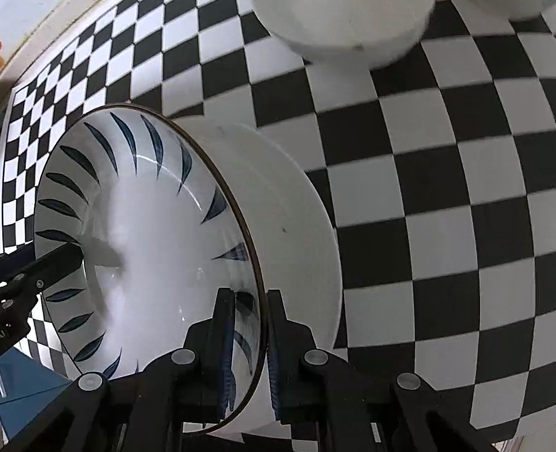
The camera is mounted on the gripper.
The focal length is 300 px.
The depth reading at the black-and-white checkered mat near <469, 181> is 15.5 centimetres.
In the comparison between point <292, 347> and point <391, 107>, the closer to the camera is point <292, 347>.
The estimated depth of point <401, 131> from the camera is 16.9 centimetres.
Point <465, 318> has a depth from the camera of 15.4 centimetres.
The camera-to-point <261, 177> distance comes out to 19.4 centimetres.
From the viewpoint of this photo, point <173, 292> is 16.1 centimetres away.
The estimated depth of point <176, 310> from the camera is 16.1 centimetres.
